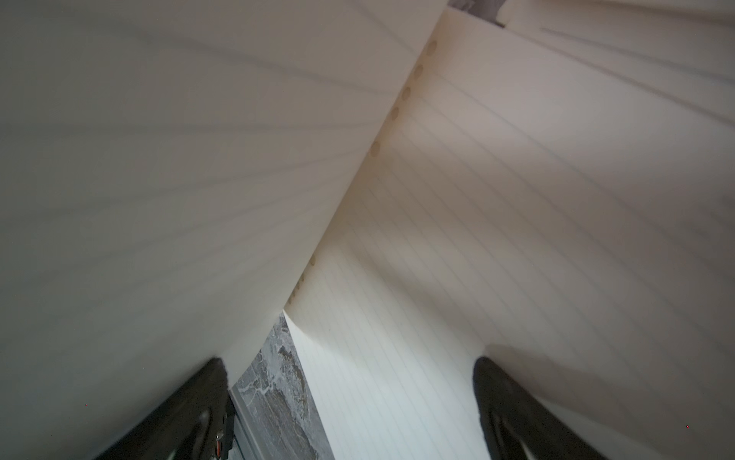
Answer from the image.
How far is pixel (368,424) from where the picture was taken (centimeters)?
14cm
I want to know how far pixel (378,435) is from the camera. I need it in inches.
5in
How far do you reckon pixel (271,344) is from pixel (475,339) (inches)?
8in
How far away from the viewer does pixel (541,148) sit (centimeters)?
8cm
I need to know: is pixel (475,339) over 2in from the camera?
yes
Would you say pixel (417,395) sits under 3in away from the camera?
no
